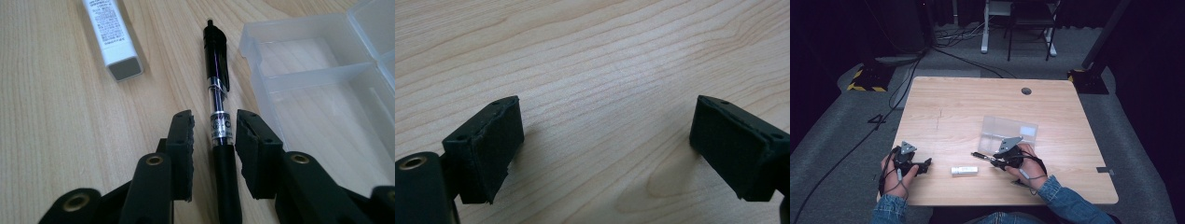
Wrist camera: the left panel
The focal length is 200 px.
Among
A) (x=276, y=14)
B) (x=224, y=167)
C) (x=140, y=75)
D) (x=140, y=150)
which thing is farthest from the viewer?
(x=276, y=14)

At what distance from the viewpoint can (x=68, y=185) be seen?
0.355 ft

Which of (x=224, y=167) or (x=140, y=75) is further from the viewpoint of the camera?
(x=140, y=75)

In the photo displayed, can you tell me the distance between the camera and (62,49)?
0.144 m

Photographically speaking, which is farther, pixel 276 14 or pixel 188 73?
pixel 276 14

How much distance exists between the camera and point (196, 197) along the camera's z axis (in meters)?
0.108

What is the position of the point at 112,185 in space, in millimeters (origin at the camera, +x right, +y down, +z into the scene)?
(-45, 40, 108)

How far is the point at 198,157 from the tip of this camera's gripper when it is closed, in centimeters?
1.9

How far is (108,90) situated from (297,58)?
13.3 cm

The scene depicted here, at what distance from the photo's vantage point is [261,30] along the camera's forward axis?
139 mm

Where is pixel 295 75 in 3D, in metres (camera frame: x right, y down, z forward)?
(0.059, -0.022, 0.121)

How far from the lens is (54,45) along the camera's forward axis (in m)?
0.145

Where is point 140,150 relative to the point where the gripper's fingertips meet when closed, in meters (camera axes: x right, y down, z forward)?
(-0.042, 0.014, 0.004)

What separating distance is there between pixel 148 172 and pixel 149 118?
0.065 meters

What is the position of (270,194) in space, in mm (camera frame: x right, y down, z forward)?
(27, 30, 73)

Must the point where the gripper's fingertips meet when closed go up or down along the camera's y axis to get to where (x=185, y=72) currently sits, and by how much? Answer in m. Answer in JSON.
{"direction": "up", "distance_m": 0.036}

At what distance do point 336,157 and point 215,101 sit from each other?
0.079 meters

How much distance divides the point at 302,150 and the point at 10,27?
22.1cm

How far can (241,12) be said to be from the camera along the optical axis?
0.533ft

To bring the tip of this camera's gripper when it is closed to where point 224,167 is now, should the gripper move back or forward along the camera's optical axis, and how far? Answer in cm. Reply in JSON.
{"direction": "back", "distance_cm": 2.1}

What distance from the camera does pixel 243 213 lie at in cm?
9.7

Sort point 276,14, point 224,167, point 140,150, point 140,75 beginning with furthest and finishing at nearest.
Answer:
point 276,14, point 140,75, point 140,150, point 224,167

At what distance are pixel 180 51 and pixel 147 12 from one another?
47 millimetres

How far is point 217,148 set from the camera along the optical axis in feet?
0.311

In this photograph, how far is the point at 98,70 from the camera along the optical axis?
5.39 inches

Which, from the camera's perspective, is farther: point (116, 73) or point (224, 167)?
point (116, 73)

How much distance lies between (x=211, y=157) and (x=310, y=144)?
6.1 centimetres
